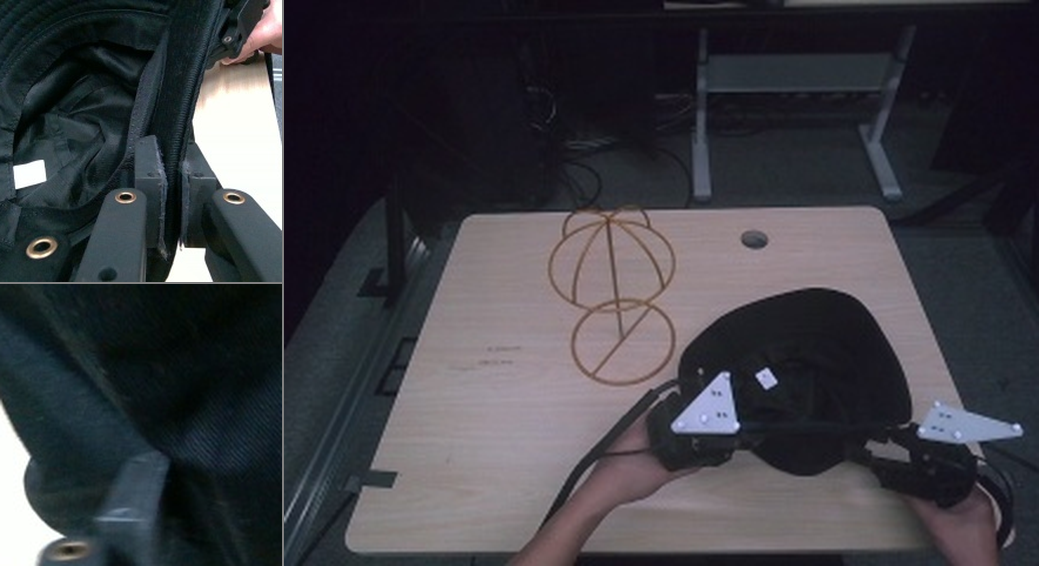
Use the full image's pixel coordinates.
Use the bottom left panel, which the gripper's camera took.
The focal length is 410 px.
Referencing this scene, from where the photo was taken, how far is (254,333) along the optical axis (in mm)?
67

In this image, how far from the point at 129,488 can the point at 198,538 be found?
0.027 m

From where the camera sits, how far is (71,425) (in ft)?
0.290

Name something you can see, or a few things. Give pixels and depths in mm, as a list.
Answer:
- hat (243,376): 71 mm

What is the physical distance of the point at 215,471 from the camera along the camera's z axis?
7.4cm

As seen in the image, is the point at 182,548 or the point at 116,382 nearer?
the point at 116,382

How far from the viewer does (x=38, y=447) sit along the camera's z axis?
0.316 feet

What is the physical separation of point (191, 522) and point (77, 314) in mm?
50

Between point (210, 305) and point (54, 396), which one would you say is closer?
point (210, 305)

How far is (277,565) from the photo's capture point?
3.39 inches

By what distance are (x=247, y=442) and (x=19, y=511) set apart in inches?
4.97

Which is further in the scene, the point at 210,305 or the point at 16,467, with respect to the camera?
the point at 16,467

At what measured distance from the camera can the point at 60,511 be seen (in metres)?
0.110

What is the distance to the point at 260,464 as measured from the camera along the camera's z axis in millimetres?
73

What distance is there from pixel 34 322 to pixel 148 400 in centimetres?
2.6

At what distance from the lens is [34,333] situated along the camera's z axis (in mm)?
82

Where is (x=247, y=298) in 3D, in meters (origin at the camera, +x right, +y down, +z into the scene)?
(0.017, -0.020, 0.064)

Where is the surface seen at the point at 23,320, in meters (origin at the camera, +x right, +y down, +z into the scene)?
(-0.021, -0.019, 0.081)
